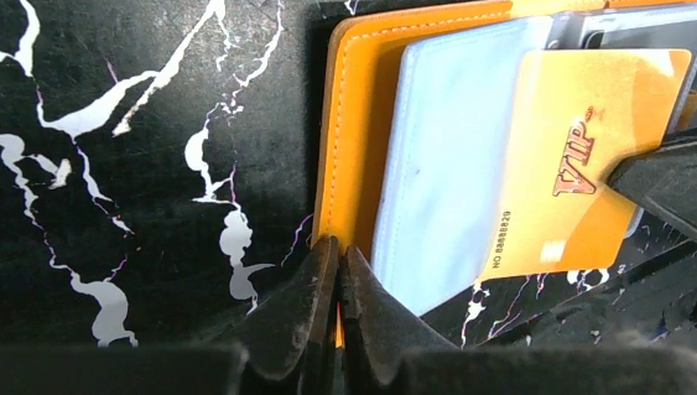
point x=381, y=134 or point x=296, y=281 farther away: point x=381, y=134
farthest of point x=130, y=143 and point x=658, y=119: point x=658, y=119
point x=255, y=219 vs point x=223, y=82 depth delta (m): 0.02
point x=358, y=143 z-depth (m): 0.13
